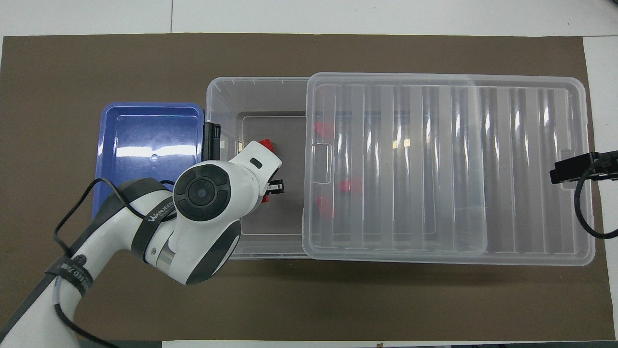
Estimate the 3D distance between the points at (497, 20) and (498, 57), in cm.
11.1
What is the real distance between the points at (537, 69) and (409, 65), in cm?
34.2
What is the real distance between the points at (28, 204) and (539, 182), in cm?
120.5
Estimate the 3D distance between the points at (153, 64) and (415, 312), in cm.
93.4
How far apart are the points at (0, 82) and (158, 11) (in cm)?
45.9
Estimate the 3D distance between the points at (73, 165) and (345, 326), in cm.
80.8
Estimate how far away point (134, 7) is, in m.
0.92
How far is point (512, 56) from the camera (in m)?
0.89
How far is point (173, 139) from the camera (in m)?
0.86
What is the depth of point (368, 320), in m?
0.81
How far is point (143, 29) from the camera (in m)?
0.91
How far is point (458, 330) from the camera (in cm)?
81.3
